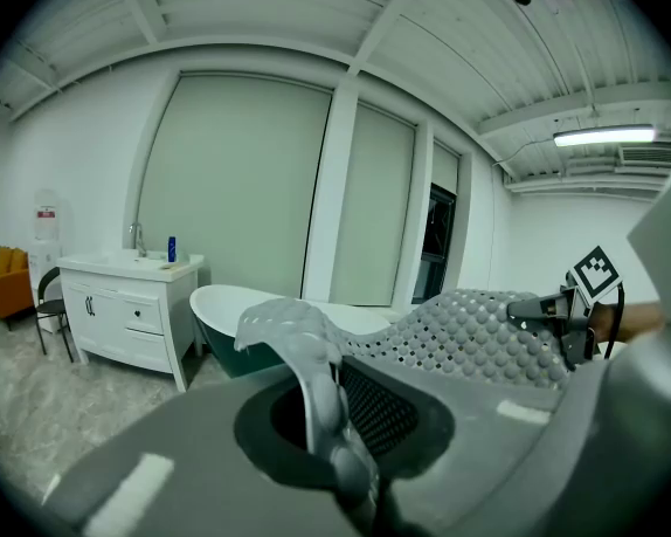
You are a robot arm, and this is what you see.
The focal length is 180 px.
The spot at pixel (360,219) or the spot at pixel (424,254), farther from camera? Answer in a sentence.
In this photo, of the spot at pixel (360,219) and the spot at pixel (424,254), the more distant one is the spot at pixel (424,254).

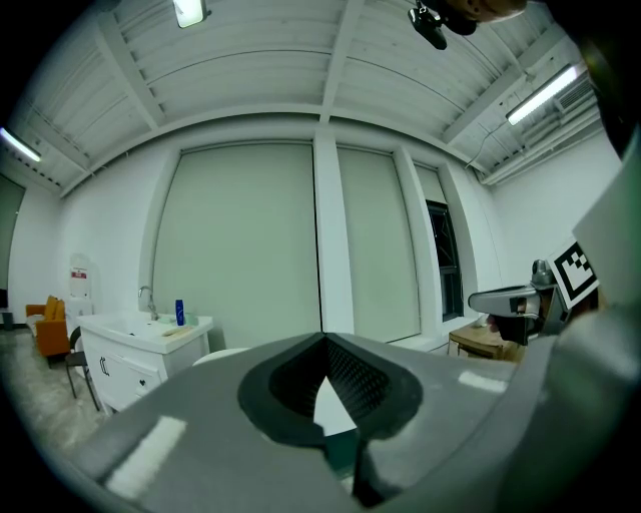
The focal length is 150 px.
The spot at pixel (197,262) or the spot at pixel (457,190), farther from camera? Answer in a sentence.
In this photo, of the spot at pixel (197,262) and the spot at pixel (457,190), the more distant one is the spot at pixel (457,190).

